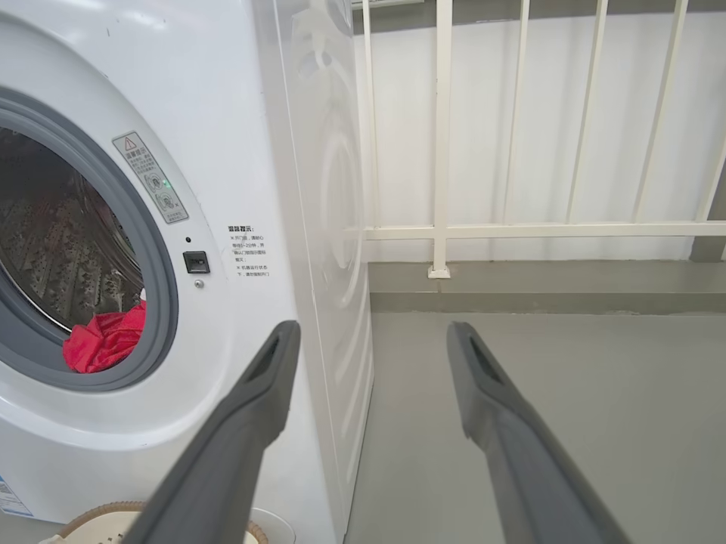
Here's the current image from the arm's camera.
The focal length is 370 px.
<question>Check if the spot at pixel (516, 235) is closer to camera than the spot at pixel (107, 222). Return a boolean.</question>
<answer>false</answer>
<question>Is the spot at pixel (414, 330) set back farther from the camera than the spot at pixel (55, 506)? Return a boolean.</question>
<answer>true</answer>
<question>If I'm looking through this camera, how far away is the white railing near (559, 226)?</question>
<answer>~1234 millimetres</answer>
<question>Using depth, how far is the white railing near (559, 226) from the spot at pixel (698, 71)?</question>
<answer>~569 millimetres</answer>
